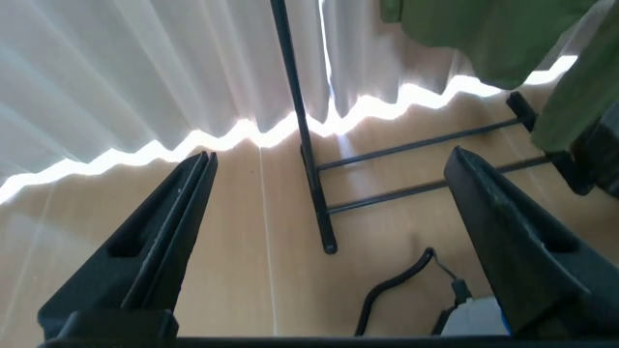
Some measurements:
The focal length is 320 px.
[INFO] deeper object, pixel <94, 202> vs pixel <456, 40>: pixel <94, 202>
[INFO] deeper of pixel <324, 153> and pixel <598, 45>: pixel <324, 153>
[INFO] pixel <442, 83> z distance from camera (mm): 1078
